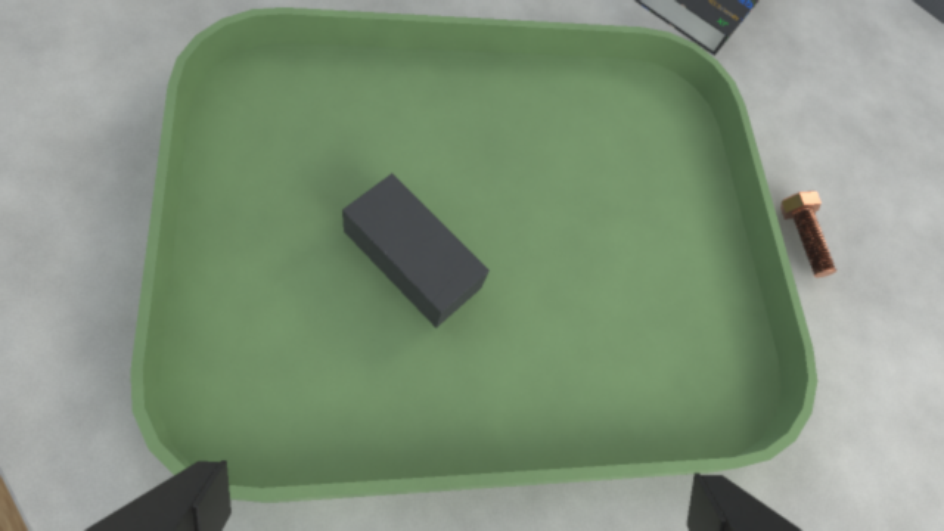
Prompt: Say how far the tool tip is from the tray seen at x=539, y=183.
Response: 231 millimetres.

Prompt: left shift needed to align gripper with the block seen at x=413, y=250?
Response: Yes.

Prompt: Closer to the TCP: point x=390, y=307 or point x=766, y=193?
Response: Point x=390, y=307.

Prompt: left or right of the gripper, the bolt seen at x=809, y=230?
Response: Right.

Prompt: Tell me the horizontal and vertical moves to align the end effector with point x=701, y=120.
Response: Right: 141 millimetres, then up: 65 millimetres.

Prompt: Forward gap along the gripper's axis between gripper tips and the block seen at x=413, y=250?
Response: 163 millimetres.

Prompt: Tell me the along-axis distance from the gripper's tips to the bolt seen at x=809, y=230.
Response: 221 millimetres.

Prompt: What's the remaining forward stroke to point x=701, y=120?
Response: 271 millimetres.

